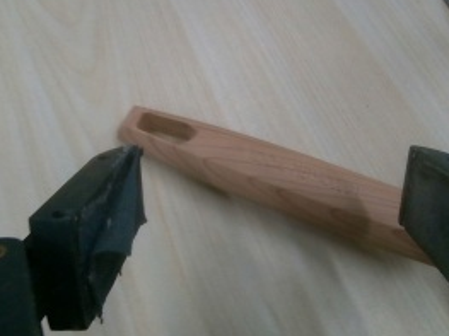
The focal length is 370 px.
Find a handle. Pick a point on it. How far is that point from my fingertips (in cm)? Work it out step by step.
Where the fingertips would meet: at (267, 163), depth ≈ 11.2 cm
Handle: at (262, 176), depth ≈ 12.9 cm
Forward = object depth - fingertip depth = 12.9 - 11.2 = 1.7 cm
Right of the fingertips ≈ -0.1 cm
Down from the fingertips ≈ 0.6 cm
Distance = sqrt(forward^2 + right^2 + down^2) = sqrt(1.7^2 + (-0.1)^2 + 0.6^2) = 1.8 cm
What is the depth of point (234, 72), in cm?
16.7
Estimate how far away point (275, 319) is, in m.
0.124
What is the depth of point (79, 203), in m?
0.067
